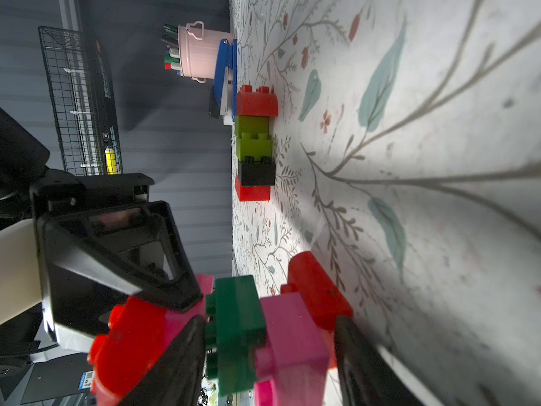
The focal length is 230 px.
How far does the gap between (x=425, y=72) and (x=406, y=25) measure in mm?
16

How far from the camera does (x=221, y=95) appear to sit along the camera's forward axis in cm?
49.3

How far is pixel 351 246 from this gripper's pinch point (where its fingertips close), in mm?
45

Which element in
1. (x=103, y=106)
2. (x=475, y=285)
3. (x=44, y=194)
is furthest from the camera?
(x=103, y=106)

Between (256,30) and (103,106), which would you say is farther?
(103,106)

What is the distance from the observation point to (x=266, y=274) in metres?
0.257

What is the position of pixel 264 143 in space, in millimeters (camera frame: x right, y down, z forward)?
(-6, -52, 210)

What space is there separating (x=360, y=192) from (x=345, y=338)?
0.050 meters

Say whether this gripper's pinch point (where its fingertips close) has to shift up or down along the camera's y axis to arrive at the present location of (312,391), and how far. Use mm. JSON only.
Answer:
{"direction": "down", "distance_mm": 19}

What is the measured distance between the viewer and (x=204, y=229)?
2.474ft

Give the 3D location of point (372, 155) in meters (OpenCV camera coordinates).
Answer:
(0.037, -0.016, 0.081)

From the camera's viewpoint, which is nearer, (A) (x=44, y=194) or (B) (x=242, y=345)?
(B) (x=242, y=345)

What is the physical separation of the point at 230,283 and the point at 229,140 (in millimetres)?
606

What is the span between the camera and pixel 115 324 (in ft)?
0.326

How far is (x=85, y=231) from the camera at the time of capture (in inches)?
5.22

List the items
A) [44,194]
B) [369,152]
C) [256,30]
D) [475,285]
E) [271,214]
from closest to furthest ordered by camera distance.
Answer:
[475,285]
[369,152]
[44,194]
[271,214]
[256,30]

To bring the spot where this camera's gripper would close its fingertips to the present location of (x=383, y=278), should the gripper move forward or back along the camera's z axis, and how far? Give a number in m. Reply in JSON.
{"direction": "back", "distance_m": 0.017}

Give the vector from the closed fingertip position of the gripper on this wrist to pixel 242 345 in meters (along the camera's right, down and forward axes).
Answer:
(-0.013, 0.003, -0.005)

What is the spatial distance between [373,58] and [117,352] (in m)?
0.140

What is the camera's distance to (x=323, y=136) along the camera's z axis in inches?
4.59

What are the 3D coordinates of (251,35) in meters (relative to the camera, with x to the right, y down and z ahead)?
(-0.025, -0.201, 0.290)

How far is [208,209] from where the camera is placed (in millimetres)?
733

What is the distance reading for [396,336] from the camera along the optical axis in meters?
0.074

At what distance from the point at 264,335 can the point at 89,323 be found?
116mm

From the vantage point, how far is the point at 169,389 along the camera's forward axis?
0.207 ft

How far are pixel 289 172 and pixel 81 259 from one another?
0.135 meters

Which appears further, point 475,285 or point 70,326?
point 70,326
